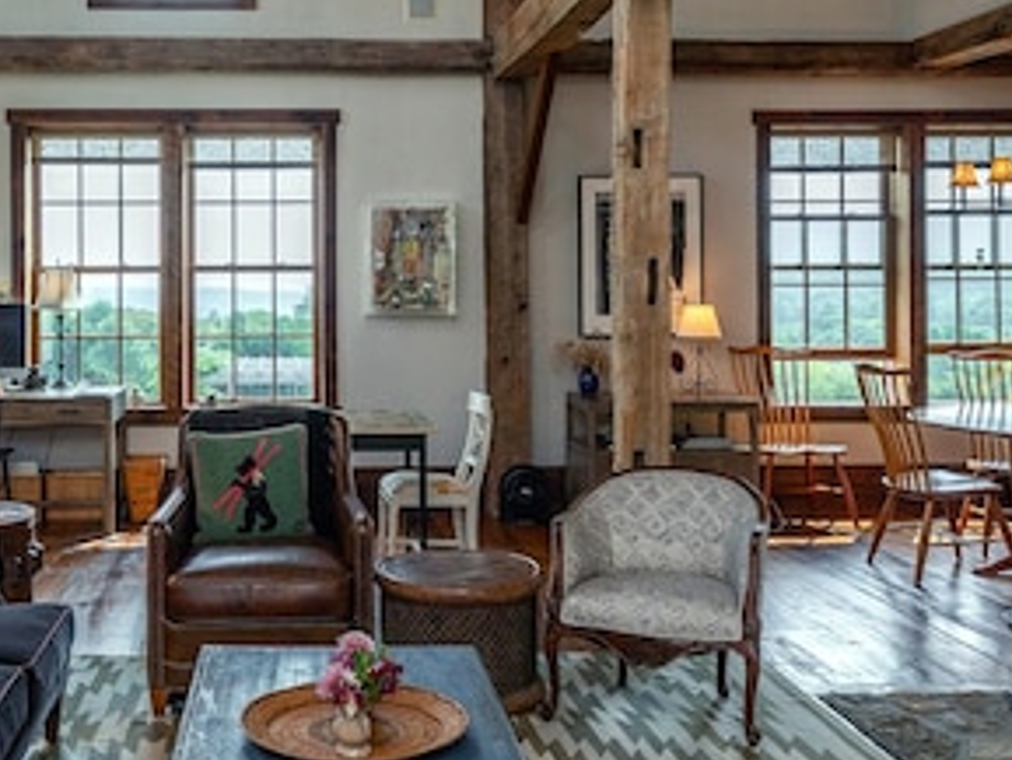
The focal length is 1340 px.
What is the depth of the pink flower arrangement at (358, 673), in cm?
283.2
